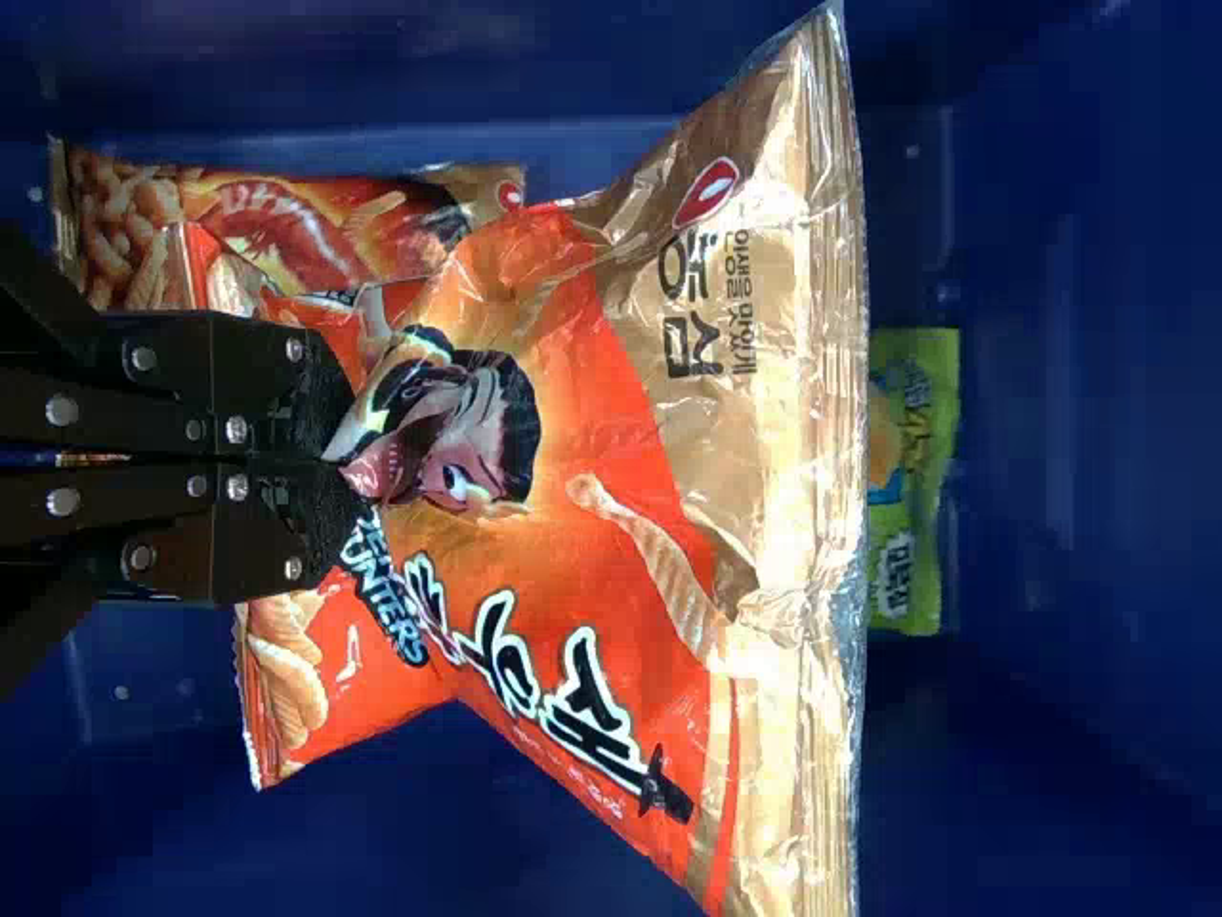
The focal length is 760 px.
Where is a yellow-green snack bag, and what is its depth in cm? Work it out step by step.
Position in the image: (913, 362)
Opposite edges: (914, 329), (914, 635)
Span in the image = 635 − 329 = 306 px
Actual span ≈ 10.5 cm
Distance from the camera = focal length × actual span ÷ span in the image = 760 × 10.5 ÷ 306 = 26.1 cm
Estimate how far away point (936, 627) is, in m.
0.260
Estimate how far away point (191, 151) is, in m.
0.238
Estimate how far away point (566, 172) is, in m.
0.243
